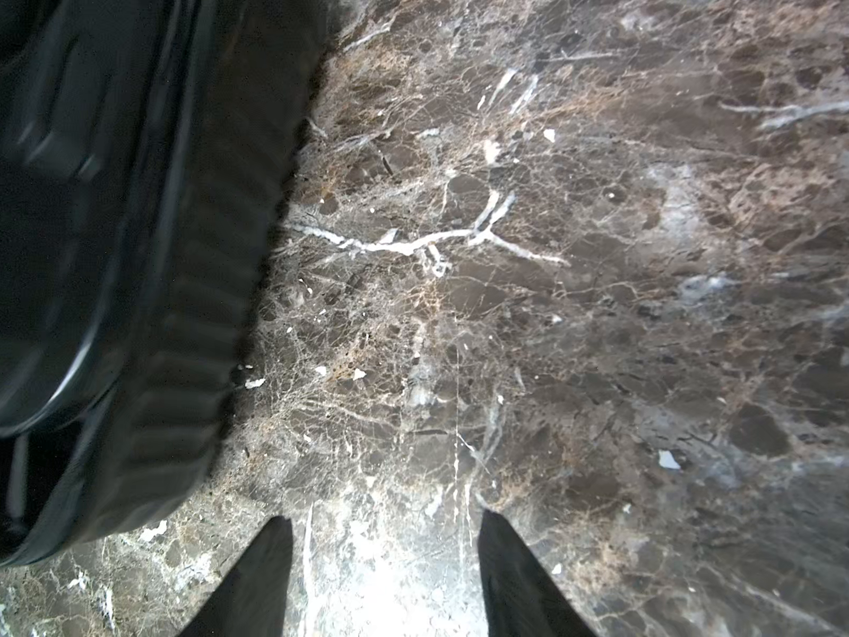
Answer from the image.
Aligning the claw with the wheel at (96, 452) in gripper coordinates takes 136 mm left and 38 mm down.
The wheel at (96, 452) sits 155 mm from the gripper's fingertips.
